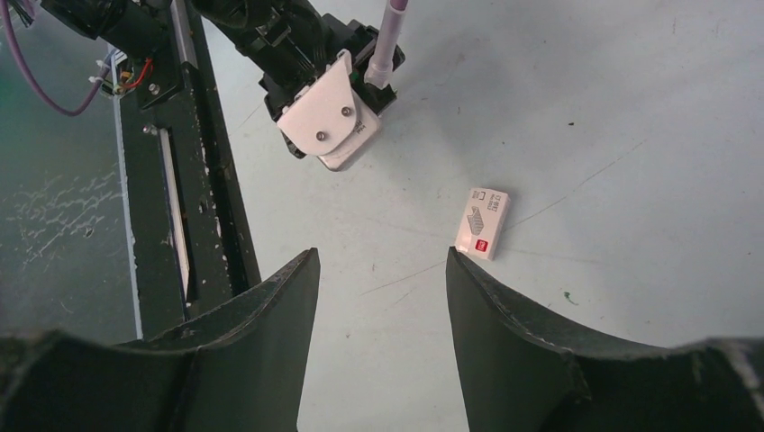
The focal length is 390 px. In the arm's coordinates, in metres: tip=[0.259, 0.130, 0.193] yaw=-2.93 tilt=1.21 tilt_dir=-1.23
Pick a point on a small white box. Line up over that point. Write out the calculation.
Small white box: pixel (486, 209)
Going straight down, the gripper lands at: (455, 299)
Gap right in the image ≈ 0.031 m
Gap up in the image ≈ 0.068 m
Image right, in the arm's axes = (cos(yaw), sin(yaw)) = (cos(-2.93), sin(-2.93)) = (-0.978, -0.210)
Image up, in the arm's axes = (-sin(yaw), cos(yaw)) = (0.210, -0.978)
Move = gap right · image right + gap up · image up = 0.031 · (-0.978, -0.210) + 0.068 · (0.210, -0.978) = (-0.016, -0.073) m
Goal = tip + move = (0.259, 0.130) + (-0.016, -0.073) = (0.243, 0.057) m
Distance to move = √((-0.016)² + (-0.073)²) = 0.075 m
Lined up before moving (within 0.02 m)? 0.075 ≥ 0.02, so no
